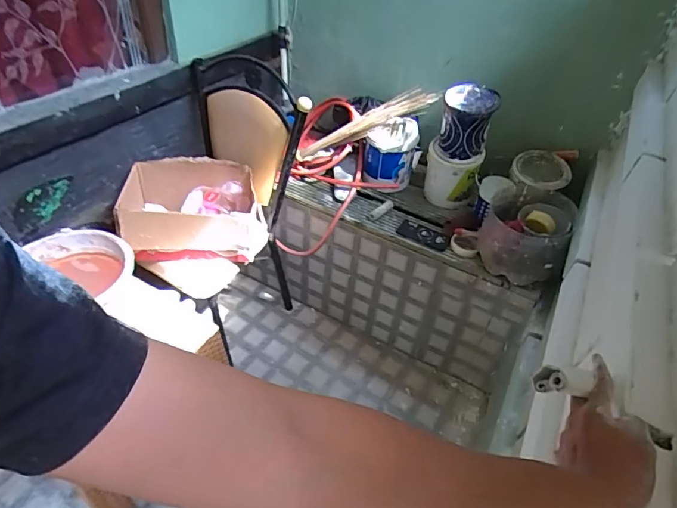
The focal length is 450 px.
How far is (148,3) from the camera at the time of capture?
46.16 inches

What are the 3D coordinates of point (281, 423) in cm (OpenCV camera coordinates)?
(-3.4, 10.1, 26.9)

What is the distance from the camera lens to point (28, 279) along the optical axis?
23.3cm

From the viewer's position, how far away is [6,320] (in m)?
0.214

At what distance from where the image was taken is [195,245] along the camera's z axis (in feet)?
4.084

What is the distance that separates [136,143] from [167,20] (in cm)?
34.4

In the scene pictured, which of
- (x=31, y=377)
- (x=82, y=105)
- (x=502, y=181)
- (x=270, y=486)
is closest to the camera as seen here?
(x=31, y=377)

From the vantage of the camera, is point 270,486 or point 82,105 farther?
point 82,105

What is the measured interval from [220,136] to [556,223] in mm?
1021

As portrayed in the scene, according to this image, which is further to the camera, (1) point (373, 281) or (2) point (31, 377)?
(1) point (373, 281)

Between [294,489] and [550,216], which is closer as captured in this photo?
[294,489]

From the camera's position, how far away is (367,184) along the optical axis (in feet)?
4.983

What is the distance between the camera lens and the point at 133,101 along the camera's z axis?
1.203 meters

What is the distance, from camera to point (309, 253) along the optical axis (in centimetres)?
159.6

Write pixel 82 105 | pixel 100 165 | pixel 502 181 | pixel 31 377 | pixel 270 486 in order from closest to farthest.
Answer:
pixel 31 377
pixel 270 486
pixel 82 105
pixel 100 165
pixel 502 181

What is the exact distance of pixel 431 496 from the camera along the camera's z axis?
29.1 cm

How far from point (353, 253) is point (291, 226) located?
25.7 cm

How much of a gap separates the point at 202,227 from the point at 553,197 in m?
0.988

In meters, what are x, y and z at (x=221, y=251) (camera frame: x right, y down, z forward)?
(-0.329, -0.008, 1.282)

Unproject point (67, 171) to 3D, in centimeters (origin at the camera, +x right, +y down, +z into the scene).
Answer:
(-66.6, -20.4, 113.3)

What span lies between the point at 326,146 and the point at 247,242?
50.9 centimetres

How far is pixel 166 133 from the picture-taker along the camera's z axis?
136.8 cm

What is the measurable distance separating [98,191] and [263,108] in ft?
1.668
